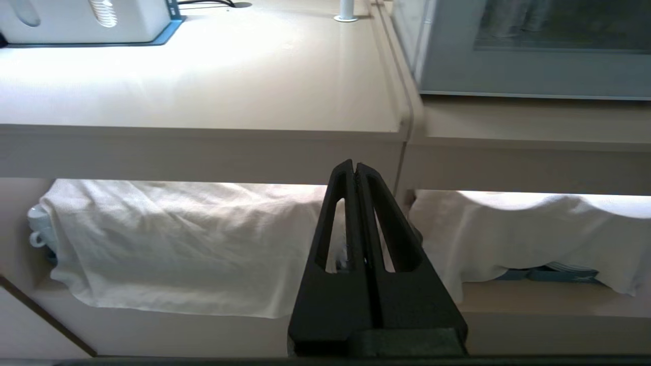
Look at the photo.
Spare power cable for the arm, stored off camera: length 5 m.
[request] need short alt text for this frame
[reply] Black gripper in front of white shelving with draped cloth
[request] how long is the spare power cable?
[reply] 5 m
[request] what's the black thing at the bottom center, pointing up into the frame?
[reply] the gripper's fingers
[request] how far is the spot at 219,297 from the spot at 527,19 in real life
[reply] 78.4 centimetres
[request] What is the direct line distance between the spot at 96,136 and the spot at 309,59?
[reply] 36.2 centimetres
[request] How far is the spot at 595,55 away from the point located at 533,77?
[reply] 7.6 centimetres
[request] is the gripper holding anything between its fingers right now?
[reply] No, the fingers are closed with nothing visible between them.
